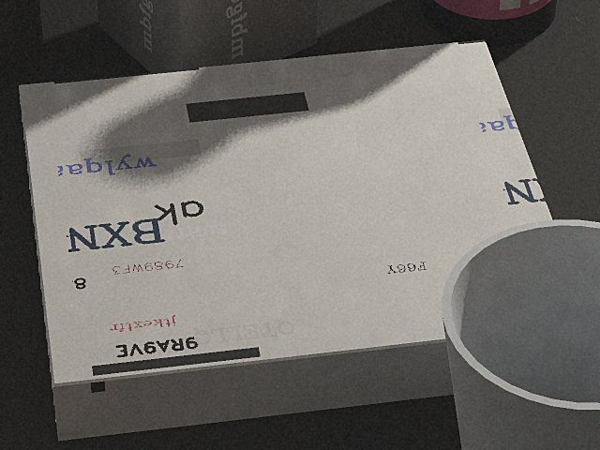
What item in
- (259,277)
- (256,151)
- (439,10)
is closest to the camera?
(259,277)

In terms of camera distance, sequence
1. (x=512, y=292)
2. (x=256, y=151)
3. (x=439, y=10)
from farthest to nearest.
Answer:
1. (x=439, y=10)
2. (x=256, y=151)
3. (x=512, y=292)

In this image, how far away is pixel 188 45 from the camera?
3.026 feet

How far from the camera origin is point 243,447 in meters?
0.793

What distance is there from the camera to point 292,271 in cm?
82.0

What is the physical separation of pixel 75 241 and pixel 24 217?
6.1 cm

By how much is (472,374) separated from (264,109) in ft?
0.726

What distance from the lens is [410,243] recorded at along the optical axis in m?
0.831

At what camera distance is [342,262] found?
0.823m

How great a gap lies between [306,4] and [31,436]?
0.825ft

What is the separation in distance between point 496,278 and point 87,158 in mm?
194

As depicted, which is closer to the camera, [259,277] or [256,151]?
[259,277]

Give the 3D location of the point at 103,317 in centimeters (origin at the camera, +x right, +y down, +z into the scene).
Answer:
(-7.1, 3.3, 80.1)

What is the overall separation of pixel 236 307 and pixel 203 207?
5.6cm

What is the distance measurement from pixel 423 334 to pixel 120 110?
0.567ft

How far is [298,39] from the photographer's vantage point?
0.962 metres

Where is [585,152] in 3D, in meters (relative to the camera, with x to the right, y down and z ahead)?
(0.118, -0.030, 0.917)

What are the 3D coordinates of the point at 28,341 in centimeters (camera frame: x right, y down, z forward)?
(-10.2, 4.4, 83.3)

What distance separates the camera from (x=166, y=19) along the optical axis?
36.28 inches

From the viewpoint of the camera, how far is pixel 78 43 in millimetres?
972

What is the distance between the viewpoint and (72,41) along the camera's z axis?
0.973 m
